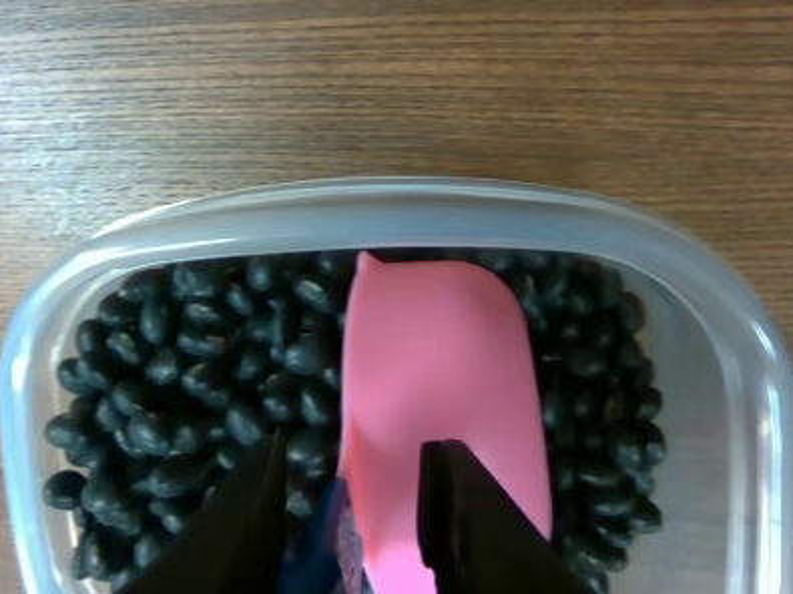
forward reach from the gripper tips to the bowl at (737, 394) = 2.4 cm
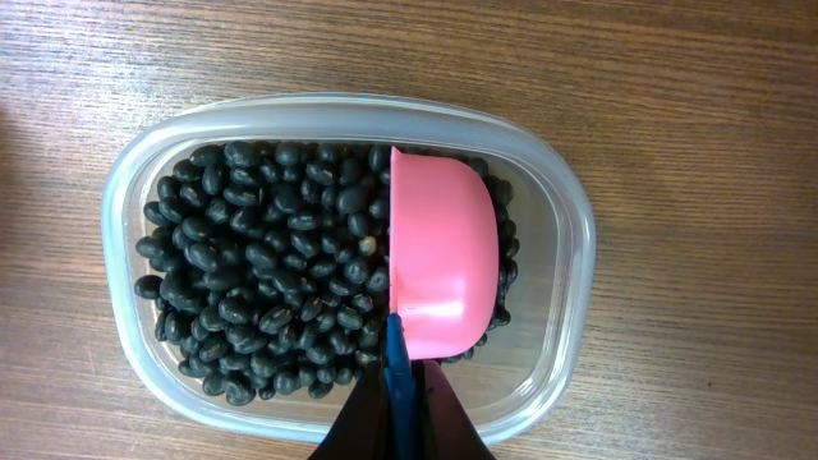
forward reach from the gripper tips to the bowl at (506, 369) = 10.0 cm
